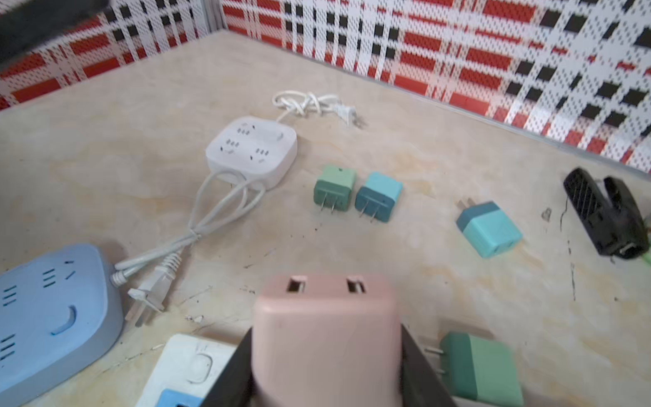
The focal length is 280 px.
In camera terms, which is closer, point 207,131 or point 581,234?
point 581,234

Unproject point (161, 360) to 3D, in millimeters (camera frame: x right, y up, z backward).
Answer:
(-113, -101, -198)

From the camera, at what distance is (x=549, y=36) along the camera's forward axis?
0.398 m

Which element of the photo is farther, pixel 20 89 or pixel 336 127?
pixel 20 89

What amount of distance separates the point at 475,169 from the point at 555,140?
206mm

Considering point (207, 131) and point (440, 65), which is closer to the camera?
point (207, 131)

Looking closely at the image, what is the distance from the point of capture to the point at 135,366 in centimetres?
22.2

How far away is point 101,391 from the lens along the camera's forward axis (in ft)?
0.693

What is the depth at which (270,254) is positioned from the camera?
0.287 metres

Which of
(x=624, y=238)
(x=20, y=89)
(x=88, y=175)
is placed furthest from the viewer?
(x=20, y=89)

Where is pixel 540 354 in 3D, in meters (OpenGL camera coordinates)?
(0.176, -0.115, -0.239)

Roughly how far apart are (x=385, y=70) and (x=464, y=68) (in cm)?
15.0

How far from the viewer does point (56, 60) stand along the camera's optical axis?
1.627 ft

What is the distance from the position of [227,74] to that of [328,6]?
244mm

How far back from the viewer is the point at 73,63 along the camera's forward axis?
0.518 metres

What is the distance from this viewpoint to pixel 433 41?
0.487 m

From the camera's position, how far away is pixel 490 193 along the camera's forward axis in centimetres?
35.2

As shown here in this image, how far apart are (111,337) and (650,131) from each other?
2.258 feet

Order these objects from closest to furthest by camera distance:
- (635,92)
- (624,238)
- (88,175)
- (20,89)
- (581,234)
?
(624,238) < (581,234) < (88,175) < (635,92) < (20,89)

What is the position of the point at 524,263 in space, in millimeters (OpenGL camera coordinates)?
(202, -56, -292)

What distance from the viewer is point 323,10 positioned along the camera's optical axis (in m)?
0.560

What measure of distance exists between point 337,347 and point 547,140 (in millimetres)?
565

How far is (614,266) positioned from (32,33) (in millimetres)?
455
